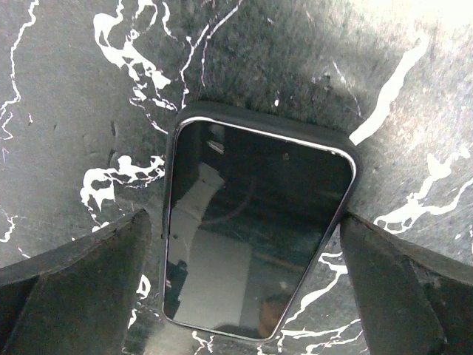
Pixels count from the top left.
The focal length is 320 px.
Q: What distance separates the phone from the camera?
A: 12.5 cm
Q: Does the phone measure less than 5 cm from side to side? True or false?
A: False
